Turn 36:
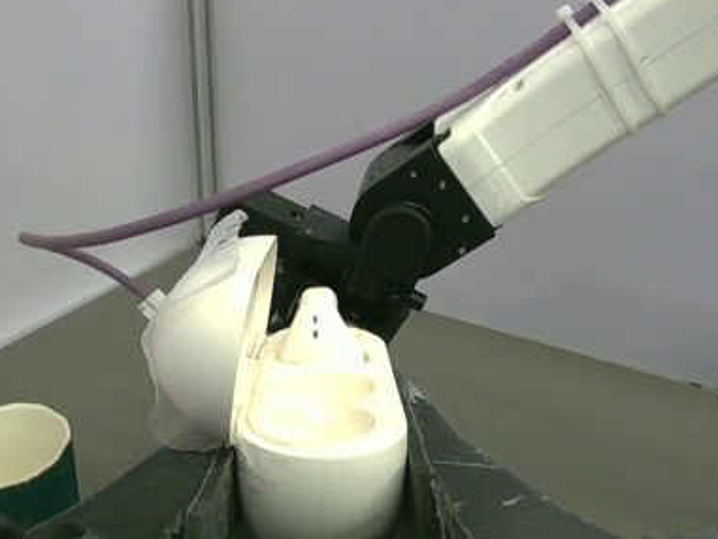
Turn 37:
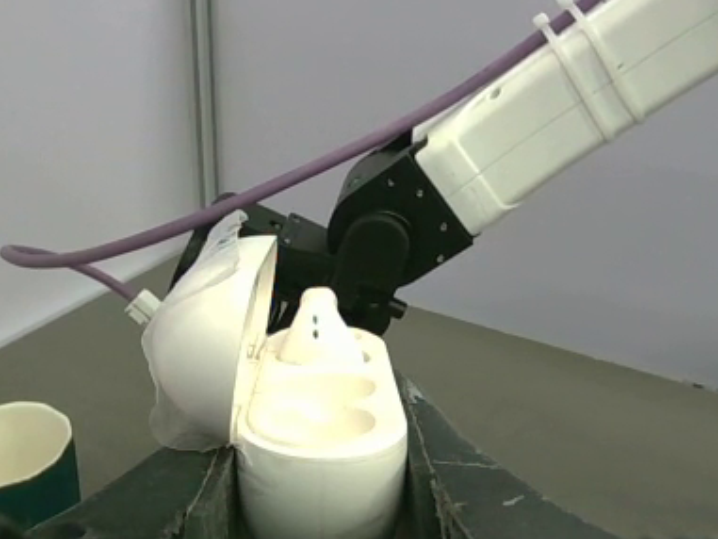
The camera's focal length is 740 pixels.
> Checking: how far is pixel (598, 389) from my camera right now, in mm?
about 724 millimeters
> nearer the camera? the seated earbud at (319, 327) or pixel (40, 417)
the seated earbud at (319, 327)
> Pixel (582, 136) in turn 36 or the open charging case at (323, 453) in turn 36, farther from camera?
pixel (582, 136) in turn 36
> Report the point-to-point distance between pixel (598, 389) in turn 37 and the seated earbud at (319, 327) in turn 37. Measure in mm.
about 649 millimeters
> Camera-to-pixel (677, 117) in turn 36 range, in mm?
about 721 millimeters
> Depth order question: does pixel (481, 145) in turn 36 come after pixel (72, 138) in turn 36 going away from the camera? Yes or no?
no
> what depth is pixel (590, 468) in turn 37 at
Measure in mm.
about 616 millimeters
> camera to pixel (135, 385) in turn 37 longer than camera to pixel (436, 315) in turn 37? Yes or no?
no
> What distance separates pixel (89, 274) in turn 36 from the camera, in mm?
about 867 millimeters
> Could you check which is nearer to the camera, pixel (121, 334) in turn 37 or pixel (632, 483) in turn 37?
pixel (632, 483) in turn 37
